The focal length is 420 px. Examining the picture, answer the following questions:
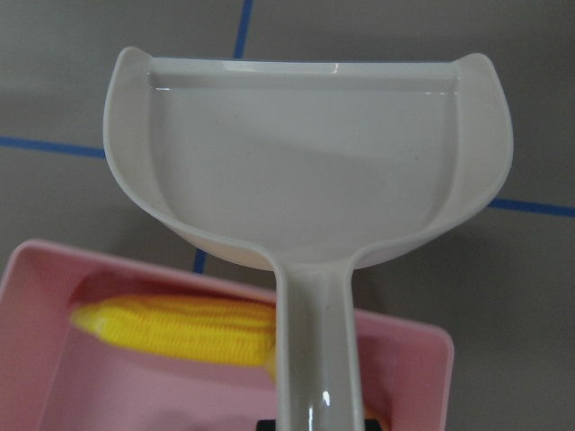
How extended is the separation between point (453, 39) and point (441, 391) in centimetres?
36.5

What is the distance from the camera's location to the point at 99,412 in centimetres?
36.6

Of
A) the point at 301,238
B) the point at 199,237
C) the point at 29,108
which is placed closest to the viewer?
the point at 199,237

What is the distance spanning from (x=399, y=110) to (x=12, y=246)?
376mm

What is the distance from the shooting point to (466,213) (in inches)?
7.37

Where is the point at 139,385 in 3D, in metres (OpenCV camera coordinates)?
(-0.132, 0.149, 0.372)

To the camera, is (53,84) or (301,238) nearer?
(301,238)

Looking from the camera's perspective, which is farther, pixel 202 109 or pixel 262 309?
pixel 262 309

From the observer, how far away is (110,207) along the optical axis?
16.22 inches

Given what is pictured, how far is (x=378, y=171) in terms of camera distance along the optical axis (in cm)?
25.4

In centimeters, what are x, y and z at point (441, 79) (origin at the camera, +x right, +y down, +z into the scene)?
(9.9, -8.9, 26.9)

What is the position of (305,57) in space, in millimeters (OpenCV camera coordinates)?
(19, -173, 450)

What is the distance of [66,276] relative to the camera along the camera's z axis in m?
0.355

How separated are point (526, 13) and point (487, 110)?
0.311 m

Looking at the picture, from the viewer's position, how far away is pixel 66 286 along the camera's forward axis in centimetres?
36.3

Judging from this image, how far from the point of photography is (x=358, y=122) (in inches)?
10.45

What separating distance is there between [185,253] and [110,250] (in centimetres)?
7.2

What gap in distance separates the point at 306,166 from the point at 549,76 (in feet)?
1.151

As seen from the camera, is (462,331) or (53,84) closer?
(462,331)

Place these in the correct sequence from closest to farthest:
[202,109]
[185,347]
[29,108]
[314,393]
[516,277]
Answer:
1. [314,393]
2. [202,109]
3. [185,347]
4. [516,277]
5. [29,108]

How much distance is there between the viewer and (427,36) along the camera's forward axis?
0.456m

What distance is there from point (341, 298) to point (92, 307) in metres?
0.273

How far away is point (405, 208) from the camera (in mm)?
244
